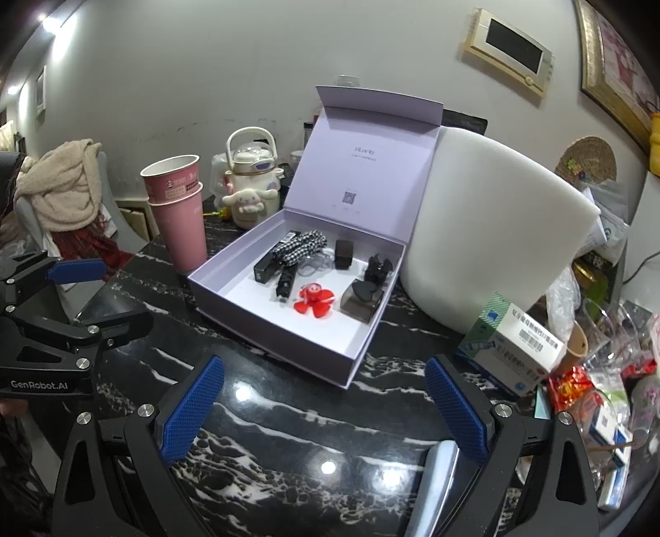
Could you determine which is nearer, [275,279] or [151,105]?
[275,279]

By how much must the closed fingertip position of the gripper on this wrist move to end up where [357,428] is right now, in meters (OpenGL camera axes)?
(0.031, -0.109, -0.092)

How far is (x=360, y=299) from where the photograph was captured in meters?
0.311

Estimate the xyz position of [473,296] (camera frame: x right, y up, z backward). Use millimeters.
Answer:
(187, -19, -281)

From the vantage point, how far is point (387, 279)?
15.12 inches

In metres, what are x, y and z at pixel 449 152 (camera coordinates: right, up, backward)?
(0.171, 0.179, -0.288)

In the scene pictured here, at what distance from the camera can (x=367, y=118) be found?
383mm

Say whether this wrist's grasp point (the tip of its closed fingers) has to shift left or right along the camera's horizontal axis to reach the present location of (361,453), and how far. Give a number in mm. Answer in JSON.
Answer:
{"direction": "right", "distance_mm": 34}

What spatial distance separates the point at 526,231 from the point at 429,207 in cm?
15.7

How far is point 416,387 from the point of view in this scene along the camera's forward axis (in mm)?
258

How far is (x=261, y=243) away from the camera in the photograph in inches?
16.01

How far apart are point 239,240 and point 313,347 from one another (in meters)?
0.206

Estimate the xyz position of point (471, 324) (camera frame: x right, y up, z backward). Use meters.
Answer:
(0.197, -0.056, -0.299)

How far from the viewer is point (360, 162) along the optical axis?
0.388 metres

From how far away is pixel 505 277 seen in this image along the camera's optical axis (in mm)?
239

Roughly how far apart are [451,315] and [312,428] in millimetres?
230

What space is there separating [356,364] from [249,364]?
0.390ft

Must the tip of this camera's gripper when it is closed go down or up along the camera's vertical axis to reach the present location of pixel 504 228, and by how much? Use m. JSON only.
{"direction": "up", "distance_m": 0.094}

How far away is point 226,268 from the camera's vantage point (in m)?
0.347

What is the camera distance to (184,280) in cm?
36.2

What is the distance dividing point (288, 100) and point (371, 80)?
0.215 m

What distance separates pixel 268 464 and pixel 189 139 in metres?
0.865

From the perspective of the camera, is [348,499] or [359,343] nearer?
[348,499]

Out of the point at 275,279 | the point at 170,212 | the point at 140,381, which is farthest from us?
the point at 275,279

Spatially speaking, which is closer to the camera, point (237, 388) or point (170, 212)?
point (237, 388)

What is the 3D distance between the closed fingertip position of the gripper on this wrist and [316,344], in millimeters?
103

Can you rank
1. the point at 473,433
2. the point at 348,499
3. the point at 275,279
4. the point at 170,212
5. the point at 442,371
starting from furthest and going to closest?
the point at 275,279 → the point at 170,212 → the point at 348,499 → the point at 442,371 → the point at 473,433
